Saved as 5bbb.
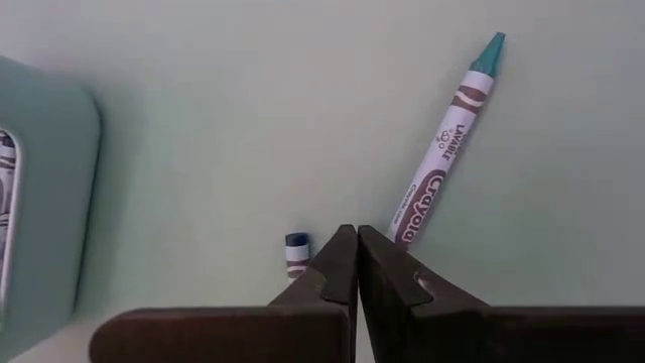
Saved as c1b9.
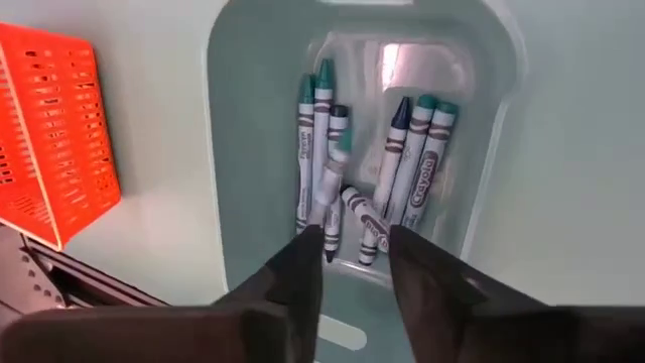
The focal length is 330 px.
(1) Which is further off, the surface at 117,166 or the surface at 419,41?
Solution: surface at 117,166
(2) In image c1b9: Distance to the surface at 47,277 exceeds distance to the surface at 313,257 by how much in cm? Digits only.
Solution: 24
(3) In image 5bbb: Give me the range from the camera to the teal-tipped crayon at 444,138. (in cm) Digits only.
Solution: 10
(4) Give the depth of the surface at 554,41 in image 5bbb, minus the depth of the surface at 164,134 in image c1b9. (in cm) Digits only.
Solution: -12
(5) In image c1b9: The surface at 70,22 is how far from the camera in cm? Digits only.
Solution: 21
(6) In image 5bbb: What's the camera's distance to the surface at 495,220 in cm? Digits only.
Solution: 9
